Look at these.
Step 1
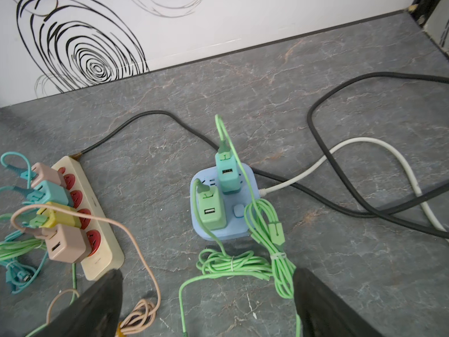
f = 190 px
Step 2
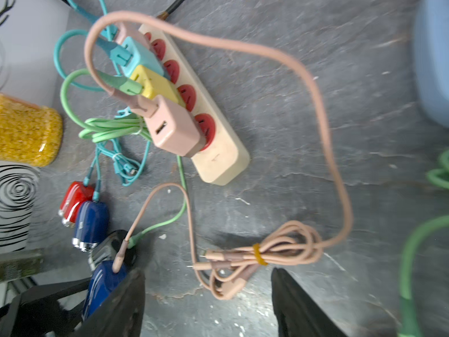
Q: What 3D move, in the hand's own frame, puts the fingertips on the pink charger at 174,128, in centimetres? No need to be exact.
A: Left: 3 centimeters, up: 5 centimeters, forward: 8 centimeters.
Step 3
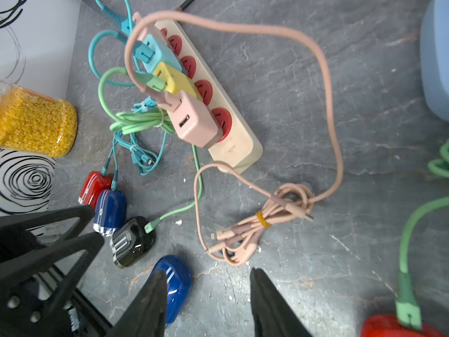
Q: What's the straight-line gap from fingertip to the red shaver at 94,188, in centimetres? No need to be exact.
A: 32 centimeters.
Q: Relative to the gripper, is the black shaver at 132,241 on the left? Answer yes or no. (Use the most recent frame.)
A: Yes.
